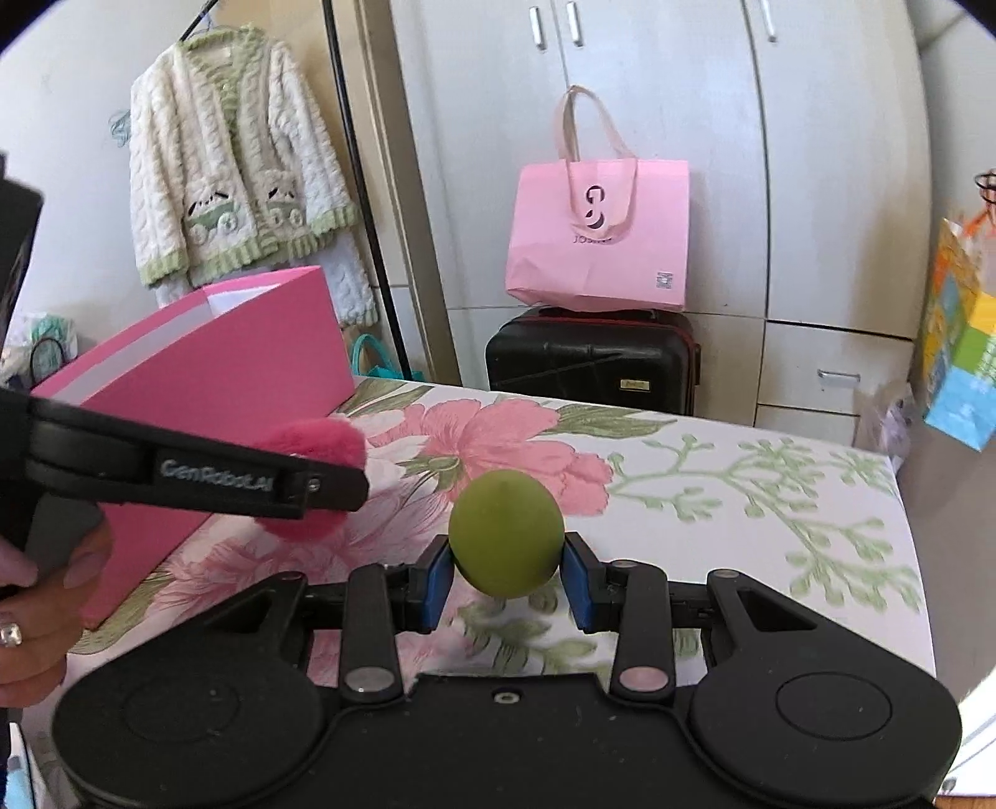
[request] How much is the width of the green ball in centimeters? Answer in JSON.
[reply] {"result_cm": 3.3}
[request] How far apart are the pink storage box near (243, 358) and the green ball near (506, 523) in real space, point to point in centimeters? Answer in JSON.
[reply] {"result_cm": 23.1}
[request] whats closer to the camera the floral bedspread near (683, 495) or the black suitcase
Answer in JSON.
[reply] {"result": "floral bedspread"}
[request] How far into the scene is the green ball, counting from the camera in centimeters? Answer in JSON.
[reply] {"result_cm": 12.5}
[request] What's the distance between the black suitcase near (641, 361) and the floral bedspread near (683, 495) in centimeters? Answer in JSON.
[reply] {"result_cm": 51.2}
